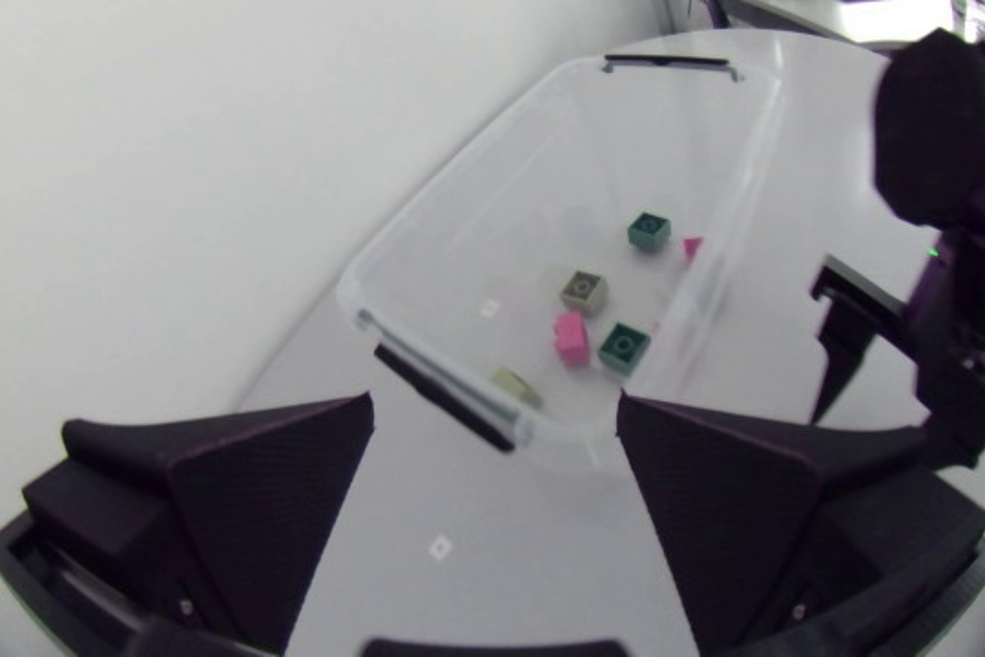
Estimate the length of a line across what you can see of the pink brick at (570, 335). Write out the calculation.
Physical size ≈ 4.2 cm
Edges: (566, 315), (576, 365)
Size in the image = sqrt((576 - 566)^2 + (365 - 315)^2) = 51 px
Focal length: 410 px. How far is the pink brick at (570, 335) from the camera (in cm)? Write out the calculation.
Depth = focal length * physical size / size in the image = 410 * 4.2 / 51 = 33.8 cm
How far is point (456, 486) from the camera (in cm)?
31.3
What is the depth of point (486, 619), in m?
0.233
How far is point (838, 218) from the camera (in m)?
0.306
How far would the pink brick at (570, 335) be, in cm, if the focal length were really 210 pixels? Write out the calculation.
Depth = focal length * physical size / size in the image = 210 * 4.2 / 51 = 17.3 cm
